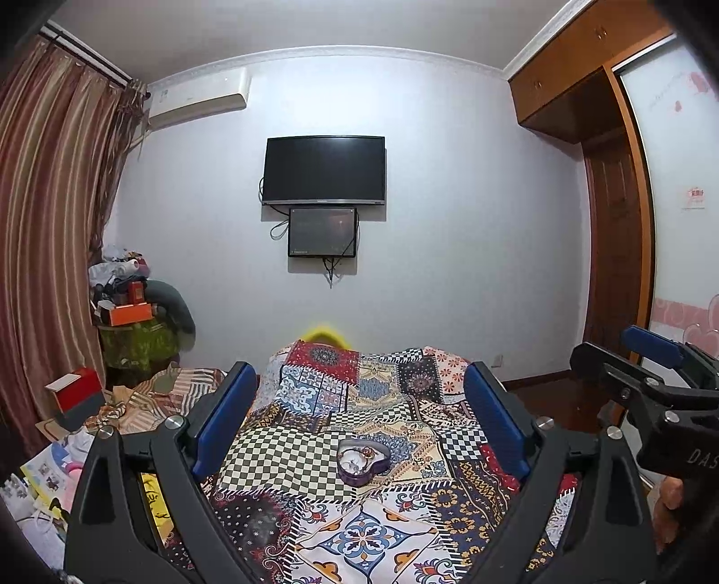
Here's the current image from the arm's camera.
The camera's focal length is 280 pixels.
pixel (310, 290) depth estimate (m) = 1.66
the small purple heart-shaped tin box located at (362, 459)–pixel (372, 493) distance (m) = 0.09
spatial distance pixel (140, 187) to pixel (310, 290) (m) = 1.58
distance camera to pixel (141, 347) (m) = 1.19
depth at the small purple heart-shaped tin box located at (362, 459) (m) = 0.43
